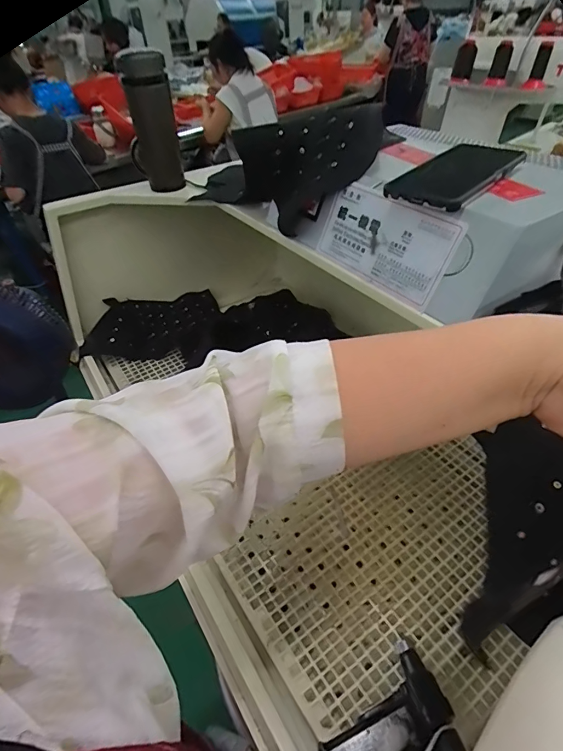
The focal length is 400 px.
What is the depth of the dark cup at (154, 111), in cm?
67.8
